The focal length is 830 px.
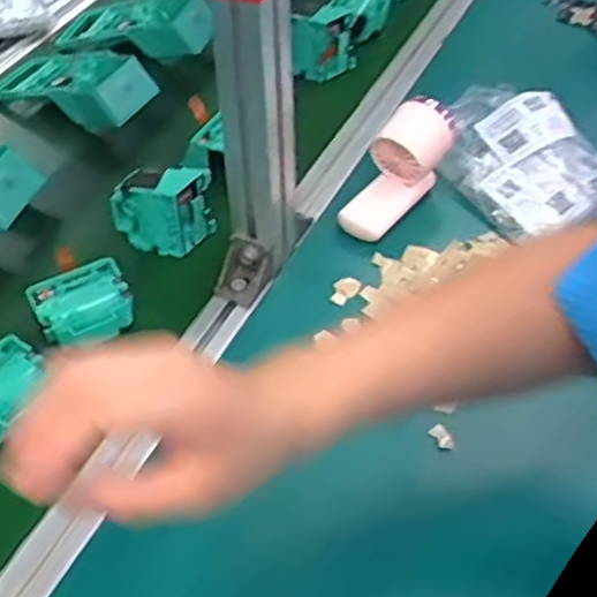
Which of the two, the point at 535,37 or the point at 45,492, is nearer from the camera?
the point at 45,492

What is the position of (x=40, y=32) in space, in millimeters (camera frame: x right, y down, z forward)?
(-307, -317, 964)

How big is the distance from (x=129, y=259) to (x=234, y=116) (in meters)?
0.199

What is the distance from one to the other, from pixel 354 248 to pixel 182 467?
15.92 inches

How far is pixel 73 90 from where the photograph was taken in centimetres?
83.3

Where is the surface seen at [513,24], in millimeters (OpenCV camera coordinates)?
(260, -331, 1008)

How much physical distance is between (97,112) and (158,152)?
75 mm

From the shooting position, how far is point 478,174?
0.772 meters

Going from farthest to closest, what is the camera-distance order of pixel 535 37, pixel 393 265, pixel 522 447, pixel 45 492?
pixel 535 37
pixel 393 265
pixel 522 447
pixel 45 492

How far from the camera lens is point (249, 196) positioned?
66.3 cm

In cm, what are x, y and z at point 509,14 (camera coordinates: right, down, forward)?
(25.8, -34.7, 101.5)

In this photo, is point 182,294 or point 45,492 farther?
point 182,294

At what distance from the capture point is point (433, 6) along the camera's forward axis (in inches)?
40.60

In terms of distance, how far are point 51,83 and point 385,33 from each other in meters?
0.391

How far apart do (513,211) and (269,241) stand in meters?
0.225

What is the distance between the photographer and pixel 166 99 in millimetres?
923

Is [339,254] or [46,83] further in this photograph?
[46,83]

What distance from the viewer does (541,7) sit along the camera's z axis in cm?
101.4

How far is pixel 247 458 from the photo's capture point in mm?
356

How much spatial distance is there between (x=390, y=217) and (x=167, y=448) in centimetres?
44.2

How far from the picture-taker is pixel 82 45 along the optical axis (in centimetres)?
93.4

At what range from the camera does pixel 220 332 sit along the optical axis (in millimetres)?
700

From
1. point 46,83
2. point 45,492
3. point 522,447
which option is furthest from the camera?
point 46,83
